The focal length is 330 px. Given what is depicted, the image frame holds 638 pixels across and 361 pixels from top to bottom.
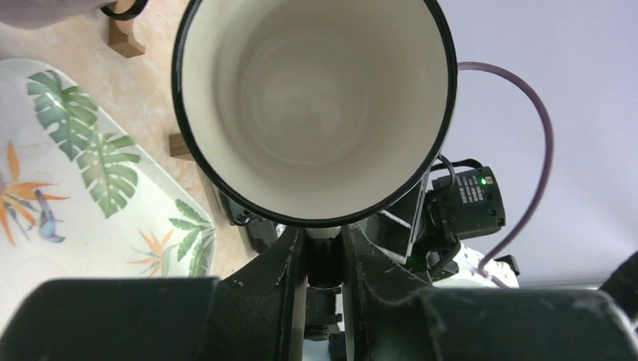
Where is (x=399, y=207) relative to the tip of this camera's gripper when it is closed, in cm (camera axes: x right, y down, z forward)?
(5.2, 0.0, 7.8)

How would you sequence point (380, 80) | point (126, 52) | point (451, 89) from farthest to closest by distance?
point (126, 52), point (380, 80), point (451, 89)

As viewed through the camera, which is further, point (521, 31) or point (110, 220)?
point (521, 31)

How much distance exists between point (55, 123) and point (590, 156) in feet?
3.072

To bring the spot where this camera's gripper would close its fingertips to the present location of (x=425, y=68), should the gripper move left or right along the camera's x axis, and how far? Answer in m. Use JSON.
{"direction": "right", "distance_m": 0.038}

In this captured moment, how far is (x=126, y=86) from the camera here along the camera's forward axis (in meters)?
0.363

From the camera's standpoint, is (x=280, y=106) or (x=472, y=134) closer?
(x=280, y=106)

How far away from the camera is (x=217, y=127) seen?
0.405 feet

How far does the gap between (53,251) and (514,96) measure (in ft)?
2.638

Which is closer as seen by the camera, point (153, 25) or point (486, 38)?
point (153, 25)

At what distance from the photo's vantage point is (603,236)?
2.560 feet

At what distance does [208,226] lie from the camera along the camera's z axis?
0.459 m

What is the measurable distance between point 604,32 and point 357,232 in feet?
2.620

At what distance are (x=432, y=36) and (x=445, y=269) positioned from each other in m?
0.291

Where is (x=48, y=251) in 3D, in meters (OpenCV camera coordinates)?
(-0.217, 0.056, 0.252)

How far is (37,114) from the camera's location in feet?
0.857

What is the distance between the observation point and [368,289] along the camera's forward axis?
7.5 cm

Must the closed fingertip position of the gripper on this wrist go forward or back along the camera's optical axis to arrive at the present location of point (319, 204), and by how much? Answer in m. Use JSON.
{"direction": "back", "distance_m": 0.023}

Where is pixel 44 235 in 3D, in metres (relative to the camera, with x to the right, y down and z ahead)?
(-0.219, 0.043, 0.251)

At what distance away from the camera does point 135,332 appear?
0.031 m

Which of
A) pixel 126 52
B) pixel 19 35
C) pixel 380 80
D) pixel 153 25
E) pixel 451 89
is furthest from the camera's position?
pixel 153 25

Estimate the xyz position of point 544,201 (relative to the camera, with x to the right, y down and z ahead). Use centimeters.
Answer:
(52.7, 4.9, 77.1)

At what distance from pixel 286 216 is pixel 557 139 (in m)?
0.807

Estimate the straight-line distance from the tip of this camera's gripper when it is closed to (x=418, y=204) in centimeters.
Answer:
10.4

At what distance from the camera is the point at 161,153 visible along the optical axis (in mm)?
407

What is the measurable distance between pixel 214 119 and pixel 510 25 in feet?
2.389

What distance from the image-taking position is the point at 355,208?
0.396ft
